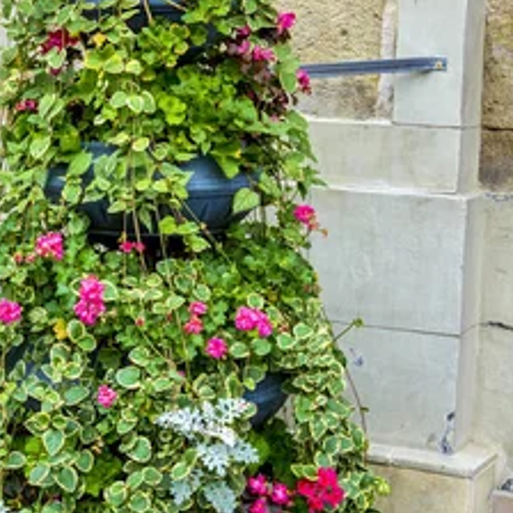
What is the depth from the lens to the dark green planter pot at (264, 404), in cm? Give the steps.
Edge pixels: (285, 385), (250, 420)
Actual span across the line of sight: about 12.2 cm
Span in pixels = sqrt((285 - 250)^2 + (420 - 385)^2) = 49 px
Focal length: about 1520 px
Distance from the camera = focal length * actual span / span in pixels = 1520 * 12.2 / 49 = 378.4 cm
